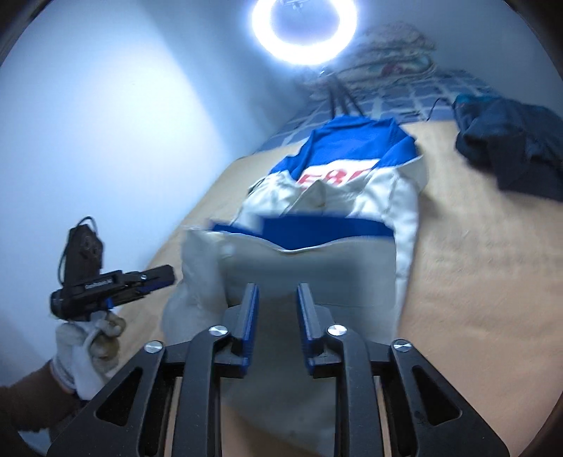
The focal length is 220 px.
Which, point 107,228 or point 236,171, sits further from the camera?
point 236,171

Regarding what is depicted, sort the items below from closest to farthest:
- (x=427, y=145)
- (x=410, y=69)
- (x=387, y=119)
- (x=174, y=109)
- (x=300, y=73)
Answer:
(x=427, y=145) < (x=387, y=119) < (x=174, y=109) < (x=410, y=69) < (x=300, y=73)

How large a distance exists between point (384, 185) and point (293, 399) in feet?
0.81

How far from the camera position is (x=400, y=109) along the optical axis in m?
0.50

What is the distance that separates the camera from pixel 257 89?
0.76 meters

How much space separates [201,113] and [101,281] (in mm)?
603

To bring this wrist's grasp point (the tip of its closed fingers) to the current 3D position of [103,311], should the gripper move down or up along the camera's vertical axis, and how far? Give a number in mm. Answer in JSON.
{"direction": "down", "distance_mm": 52}

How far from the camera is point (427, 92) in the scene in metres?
0.53

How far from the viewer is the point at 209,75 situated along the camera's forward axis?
1.880ft

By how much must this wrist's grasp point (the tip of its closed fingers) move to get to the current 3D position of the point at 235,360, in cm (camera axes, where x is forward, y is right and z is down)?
(-6.4, -1.6, 0.8)

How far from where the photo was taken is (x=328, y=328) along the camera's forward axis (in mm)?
78

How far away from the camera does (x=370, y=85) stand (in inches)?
30.61

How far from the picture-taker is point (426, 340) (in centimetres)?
13.4

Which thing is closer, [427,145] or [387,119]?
[427,145]

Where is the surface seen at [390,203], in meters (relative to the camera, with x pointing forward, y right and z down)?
(0.220, 0.126, -0.035)

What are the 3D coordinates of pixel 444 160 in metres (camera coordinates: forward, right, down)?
(0.259, 0.269, -0.119)

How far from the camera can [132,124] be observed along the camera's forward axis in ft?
1.35

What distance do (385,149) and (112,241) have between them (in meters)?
0.62

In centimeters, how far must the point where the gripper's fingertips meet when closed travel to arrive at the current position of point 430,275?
15.2

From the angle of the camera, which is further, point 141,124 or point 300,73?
point 300,73

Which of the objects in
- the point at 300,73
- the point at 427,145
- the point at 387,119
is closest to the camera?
the point at 427,145

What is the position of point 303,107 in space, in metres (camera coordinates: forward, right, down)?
(1.012, 0.133, -0.681)

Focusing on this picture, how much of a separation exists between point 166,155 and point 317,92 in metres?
0.83

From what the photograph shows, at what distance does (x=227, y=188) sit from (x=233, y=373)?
0.53 meters

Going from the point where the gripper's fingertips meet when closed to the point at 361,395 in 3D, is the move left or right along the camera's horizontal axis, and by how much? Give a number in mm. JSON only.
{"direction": "right", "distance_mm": 22}

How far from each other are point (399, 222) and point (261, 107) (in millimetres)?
809

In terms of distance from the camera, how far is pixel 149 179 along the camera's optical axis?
1.568ft
